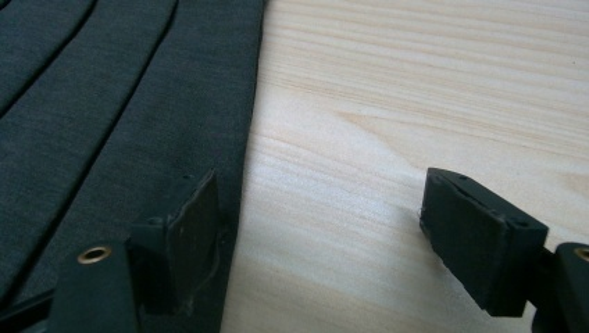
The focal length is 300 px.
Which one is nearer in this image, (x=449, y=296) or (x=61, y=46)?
(x=449, y=296)

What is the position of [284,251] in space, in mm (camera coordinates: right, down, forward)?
(-3, 28, 101)

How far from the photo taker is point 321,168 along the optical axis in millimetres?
118

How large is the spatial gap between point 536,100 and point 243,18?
0.141 meters

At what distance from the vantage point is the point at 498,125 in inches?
4.82

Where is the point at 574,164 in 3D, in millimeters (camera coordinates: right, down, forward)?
(106, -1, 113)

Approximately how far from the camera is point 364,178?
0.377 feet

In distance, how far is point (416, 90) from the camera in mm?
134

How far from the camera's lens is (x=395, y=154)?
0.119 meters

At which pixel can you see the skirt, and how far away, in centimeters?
(125, 118), 12.6 centimeters

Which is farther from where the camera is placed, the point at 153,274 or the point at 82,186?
the point at 82,186

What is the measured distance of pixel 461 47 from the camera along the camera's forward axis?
0.146m

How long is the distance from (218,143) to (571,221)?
130mm

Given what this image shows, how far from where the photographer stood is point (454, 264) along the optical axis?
0.243 feet

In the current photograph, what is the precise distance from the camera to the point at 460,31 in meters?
0.152

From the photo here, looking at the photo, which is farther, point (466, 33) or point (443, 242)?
point (466, 33)

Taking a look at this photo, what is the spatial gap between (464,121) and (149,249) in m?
0.124

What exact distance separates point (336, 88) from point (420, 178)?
0.055 metres
